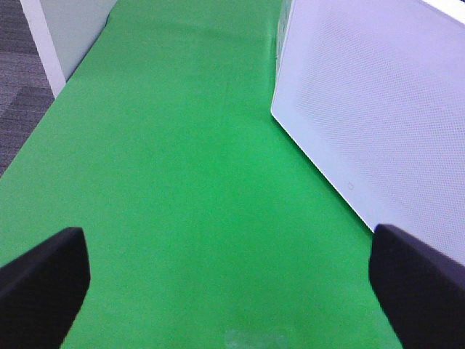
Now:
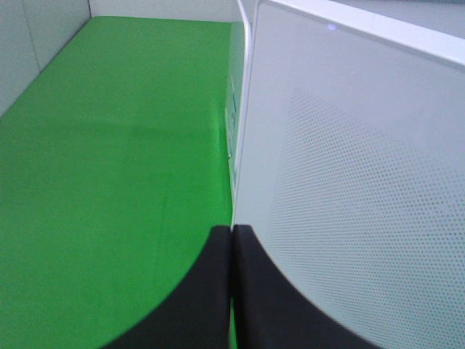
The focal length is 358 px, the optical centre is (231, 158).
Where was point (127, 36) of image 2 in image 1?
out of view
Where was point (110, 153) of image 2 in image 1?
[190, 47]
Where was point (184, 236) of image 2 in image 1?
[241, 104]
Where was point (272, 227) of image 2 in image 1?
[300, 90]
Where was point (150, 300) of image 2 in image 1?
[217, 134]
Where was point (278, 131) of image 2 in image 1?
[312, 24]
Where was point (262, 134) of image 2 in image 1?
[302, 26]
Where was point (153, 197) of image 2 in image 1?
[220, 79]
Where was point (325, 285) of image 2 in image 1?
[325, 121]
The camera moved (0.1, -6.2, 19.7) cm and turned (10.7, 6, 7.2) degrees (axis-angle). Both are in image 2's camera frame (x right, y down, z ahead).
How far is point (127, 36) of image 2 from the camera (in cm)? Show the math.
Match in image 1: out of view, so can't triangulate
Depth ≈ 90.4 cm
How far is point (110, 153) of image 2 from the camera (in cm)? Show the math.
Match in image 1: (190, 47)
Lens distortion: small
Without the rotation = (190, 47) rotated by (-10.7, -6, -7.2) degrees = (144, 124)
Disparity in x = 144 - 110 = 34 px
Pixels from centre = 144 - 231 = -87 px
Depth = (focal length · move right - pixels from centre · move ahead) / disparity = (358 · 0.1 - (-87) · 19.7) / 34 = (35.8 - (-1713.9)) / 34 = 1749.7 / 34 = 51.5 cm
